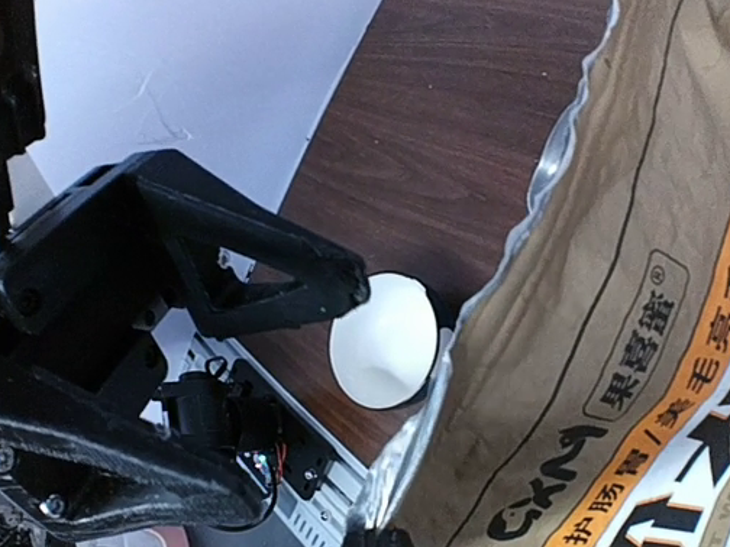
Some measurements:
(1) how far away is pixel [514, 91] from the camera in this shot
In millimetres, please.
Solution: Depth: 434 millimetres.
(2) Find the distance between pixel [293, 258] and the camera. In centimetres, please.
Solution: The camera is 13 centimetres from pixel [293, 258].
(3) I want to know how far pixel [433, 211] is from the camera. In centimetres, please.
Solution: Roughly 47 centimetres.
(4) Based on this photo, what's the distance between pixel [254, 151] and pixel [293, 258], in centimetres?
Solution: approx 53 centimetres
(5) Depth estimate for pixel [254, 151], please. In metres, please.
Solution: I'd estimate 0.62 metres.
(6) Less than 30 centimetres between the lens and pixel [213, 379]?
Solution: no
